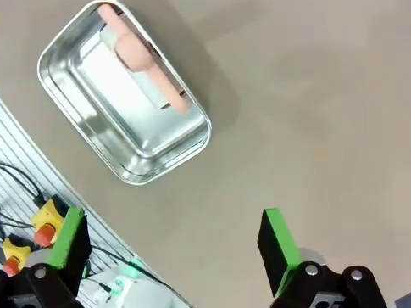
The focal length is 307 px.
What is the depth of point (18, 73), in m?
0.374
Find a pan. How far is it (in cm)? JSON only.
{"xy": [124, 112], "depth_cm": 36.9}
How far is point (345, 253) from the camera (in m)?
0.400
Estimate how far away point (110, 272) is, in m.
0.697
